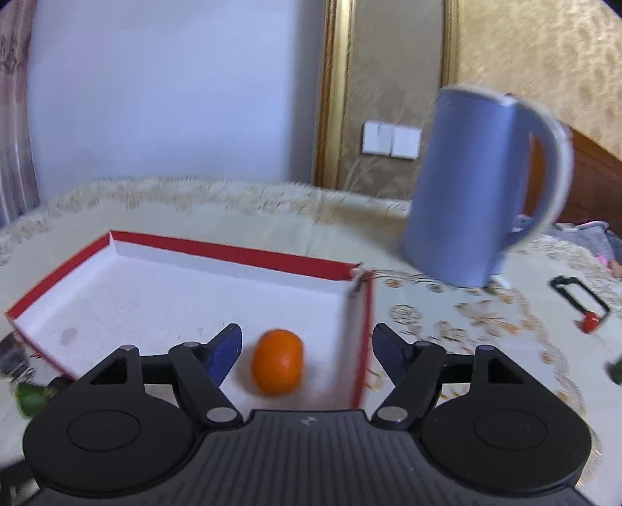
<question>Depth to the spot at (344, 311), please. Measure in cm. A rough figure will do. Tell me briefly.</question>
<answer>Approximately 26 cm.</answer>
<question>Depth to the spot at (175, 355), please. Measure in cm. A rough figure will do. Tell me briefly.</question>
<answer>Approximately 8 cm.</answer>
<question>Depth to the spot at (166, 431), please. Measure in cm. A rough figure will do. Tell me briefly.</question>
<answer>Approximately 5 cm.</answer>
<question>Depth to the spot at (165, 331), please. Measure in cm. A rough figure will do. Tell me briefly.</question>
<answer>Approximately 23 cm.</answer>
